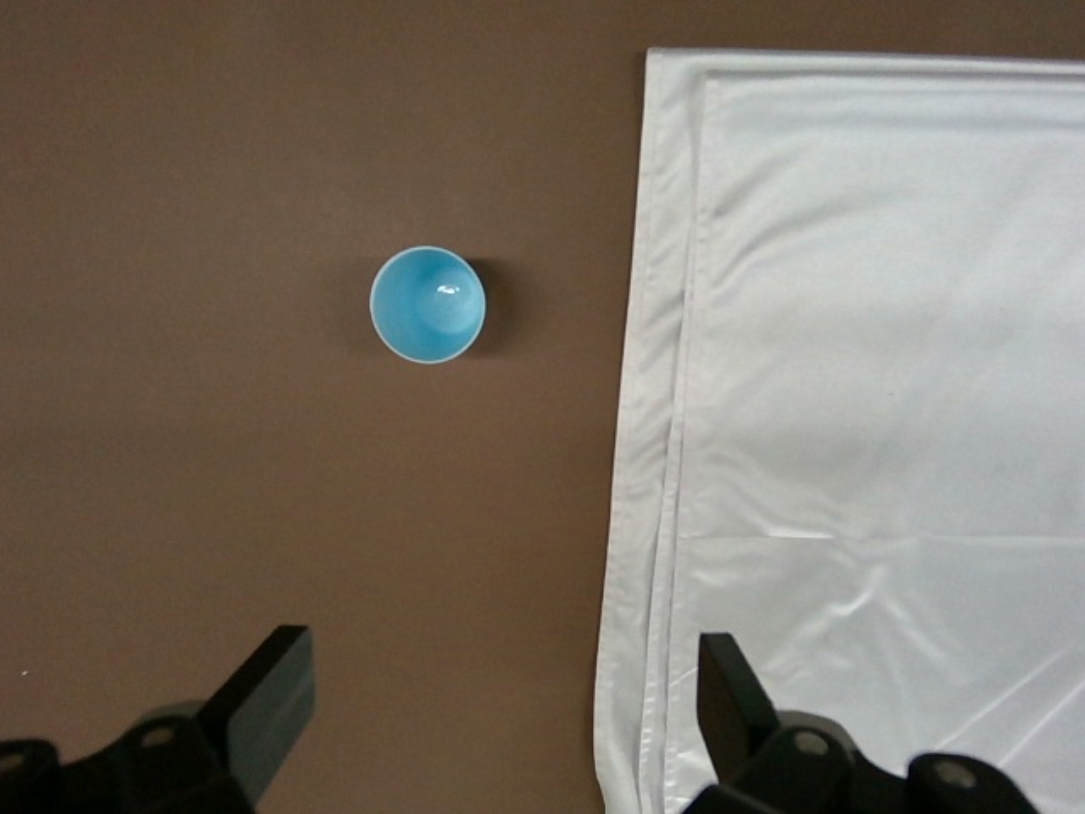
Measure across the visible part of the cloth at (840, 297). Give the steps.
Physical size ≈ 53.9 cm
Opposite edges: (840, 56), (840, 721)
Size in pixels = 721 − 56 = 665 px
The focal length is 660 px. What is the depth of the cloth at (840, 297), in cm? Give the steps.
Depth = focal length × physical size / size in pixels = 660 × 53.9 / 665 = 53.5 cm
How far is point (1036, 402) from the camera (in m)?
0.511
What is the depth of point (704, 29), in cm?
46.5
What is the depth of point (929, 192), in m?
0.481
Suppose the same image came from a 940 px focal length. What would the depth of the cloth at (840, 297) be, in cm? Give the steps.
Depth = focal length × physical size / size in pixels = 940 × 53.9 / 665 = 76.2 cm
